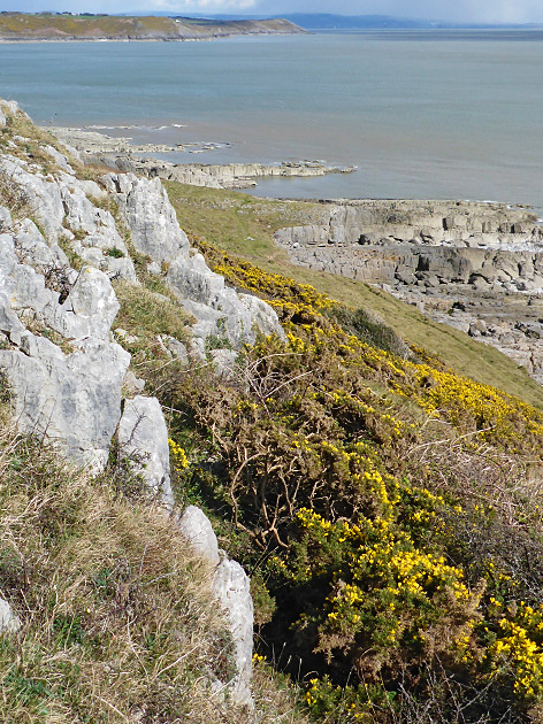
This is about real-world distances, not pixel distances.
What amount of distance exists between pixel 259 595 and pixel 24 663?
313cm

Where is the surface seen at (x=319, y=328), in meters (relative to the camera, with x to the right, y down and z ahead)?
(0.92, -0.70, 13.88)

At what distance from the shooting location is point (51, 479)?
546 cm

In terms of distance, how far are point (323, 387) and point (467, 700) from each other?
4.56 m

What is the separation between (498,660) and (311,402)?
3.71 metres

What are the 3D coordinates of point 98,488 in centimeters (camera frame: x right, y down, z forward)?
(-144, 103, 584)

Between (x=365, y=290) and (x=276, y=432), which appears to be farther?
(x=365, y=290)

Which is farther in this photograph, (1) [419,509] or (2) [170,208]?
(2) [170,208]

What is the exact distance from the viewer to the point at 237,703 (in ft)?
16.3

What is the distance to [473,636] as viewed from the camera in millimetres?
6120

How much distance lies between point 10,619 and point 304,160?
52.6 meters

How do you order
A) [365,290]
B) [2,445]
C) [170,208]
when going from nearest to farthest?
1. [2,445]
2. [170,208]
3. [365,290]

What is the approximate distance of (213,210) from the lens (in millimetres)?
35435

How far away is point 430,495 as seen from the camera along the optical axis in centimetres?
756

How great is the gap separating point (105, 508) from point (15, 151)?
11258 millimetres

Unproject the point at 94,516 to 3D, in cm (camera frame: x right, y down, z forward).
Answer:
(-132, 113, 529)

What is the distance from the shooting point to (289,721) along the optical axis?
545 cm

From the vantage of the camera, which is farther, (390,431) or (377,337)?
(377,337)

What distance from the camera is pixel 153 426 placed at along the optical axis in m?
6.59

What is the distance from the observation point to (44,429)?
5.91 meters

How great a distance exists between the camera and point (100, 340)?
284 inches

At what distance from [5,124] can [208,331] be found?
1116 centimetres

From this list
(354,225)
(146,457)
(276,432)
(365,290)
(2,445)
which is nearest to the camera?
(2,445)
